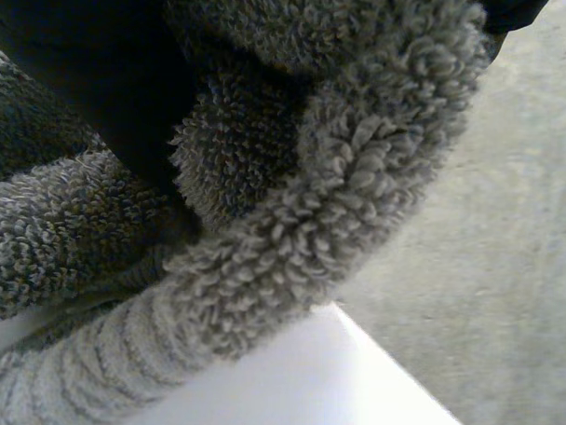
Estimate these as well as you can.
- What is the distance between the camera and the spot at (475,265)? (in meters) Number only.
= 0.628
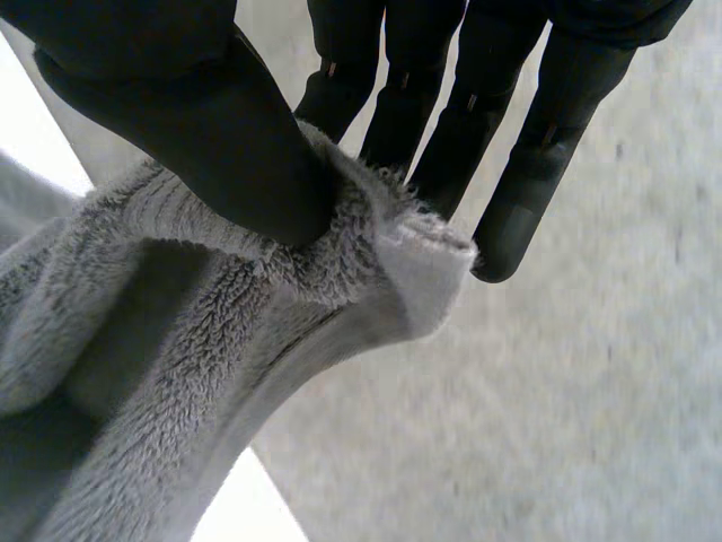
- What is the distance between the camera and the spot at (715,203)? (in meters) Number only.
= 0.531
